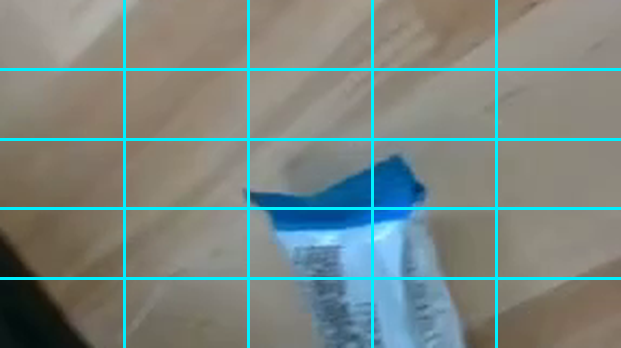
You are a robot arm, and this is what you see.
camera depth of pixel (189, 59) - 14 cm.
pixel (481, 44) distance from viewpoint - 12 cm.
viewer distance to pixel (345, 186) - 13 cm.
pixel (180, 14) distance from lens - 14 cm.
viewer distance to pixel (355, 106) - 13 cm.
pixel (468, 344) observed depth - 14 cm.
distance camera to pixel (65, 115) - 16 cm.
